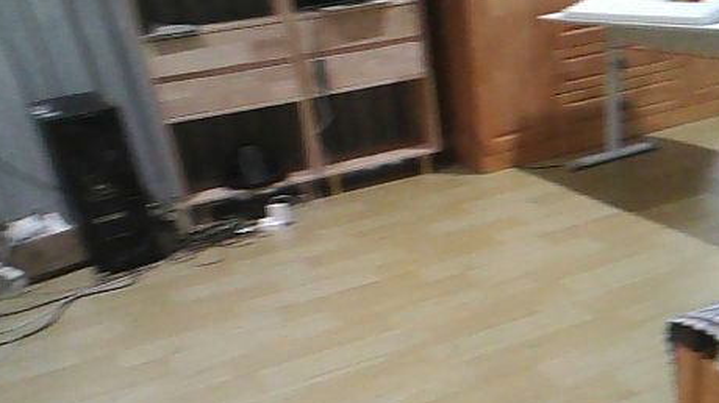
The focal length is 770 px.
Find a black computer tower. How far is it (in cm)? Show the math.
Pixel: (82, 127)
Edge pixels: (69, 96), (127, 270)
Span in pixels = √((127 − 69)² + (270 − 96)²) = 183 px
Real span ≈ 68.1 cm
Depth = focal length × real span / span in pixels = 770 × 68.1 / 183 = 286.5 cm
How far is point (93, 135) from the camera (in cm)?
272.3
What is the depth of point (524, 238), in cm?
279.0
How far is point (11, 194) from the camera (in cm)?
333.7
